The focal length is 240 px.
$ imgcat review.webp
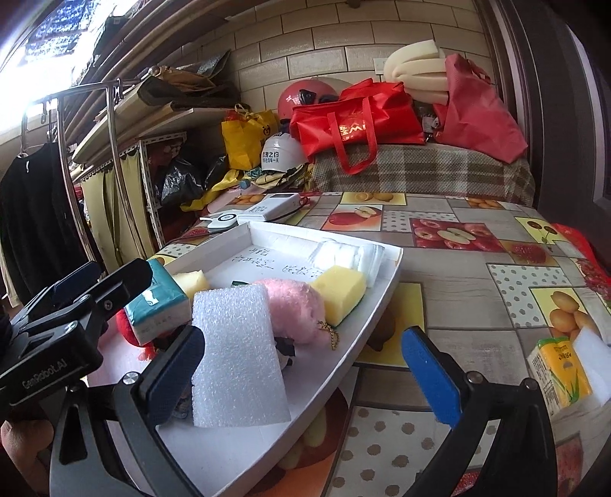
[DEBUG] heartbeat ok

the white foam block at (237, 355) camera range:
11.7 cm
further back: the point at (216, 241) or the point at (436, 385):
the point at (216, 241)
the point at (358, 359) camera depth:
17.8 cm
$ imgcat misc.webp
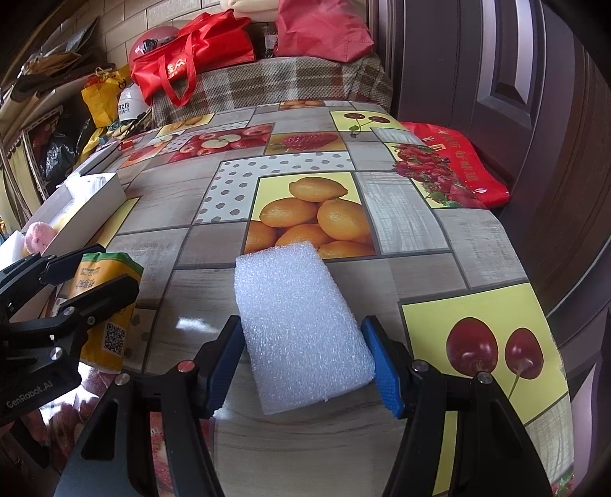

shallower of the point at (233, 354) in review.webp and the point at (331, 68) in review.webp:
the point at (233, 354) in review.webp
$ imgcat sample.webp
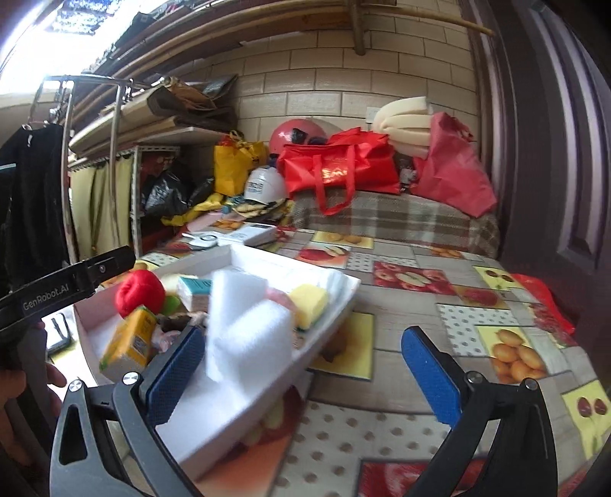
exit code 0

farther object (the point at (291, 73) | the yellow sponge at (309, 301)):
the point at (291, 73)
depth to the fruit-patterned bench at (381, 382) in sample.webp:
19.6 cm
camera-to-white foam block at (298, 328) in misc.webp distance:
10.7 cm
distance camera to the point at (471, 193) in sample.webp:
56.5 cm
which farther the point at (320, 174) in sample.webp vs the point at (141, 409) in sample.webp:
the point at (320, 174) in sample.webp
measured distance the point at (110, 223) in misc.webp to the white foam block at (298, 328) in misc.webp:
26.6 cm
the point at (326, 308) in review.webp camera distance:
19.6 cm
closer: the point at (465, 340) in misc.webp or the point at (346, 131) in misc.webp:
the point at (465, 340) in misc.webp
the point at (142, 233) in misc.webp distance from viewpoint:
19.5 cm
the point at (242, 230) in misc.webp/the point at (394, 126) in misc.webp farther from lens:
the point at (394, 126) in misc.webp
